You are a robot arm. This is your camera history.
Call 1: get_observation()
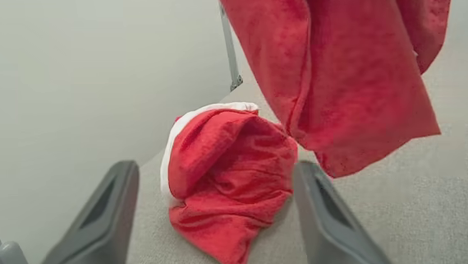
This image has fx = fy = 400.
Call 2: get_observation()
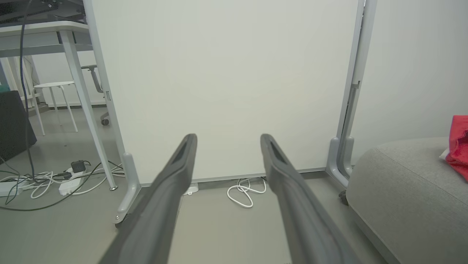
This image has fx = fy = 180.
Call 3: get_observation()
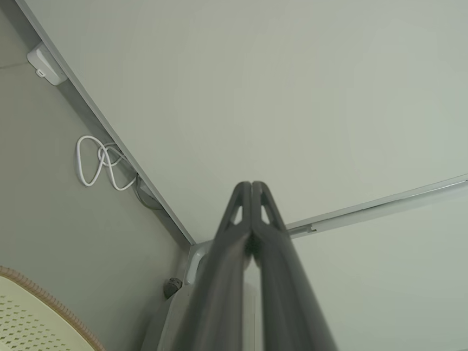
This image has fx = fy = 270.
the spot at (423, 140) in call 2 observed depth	55.7 cm
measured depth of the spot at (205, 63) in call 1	137.7 cm
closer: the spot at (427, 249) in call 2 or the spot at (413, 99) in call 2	The spot at (427, 249) in call 2
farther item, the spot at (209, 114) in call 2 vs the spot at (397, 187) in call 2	The spot at (209, 114) in call 2
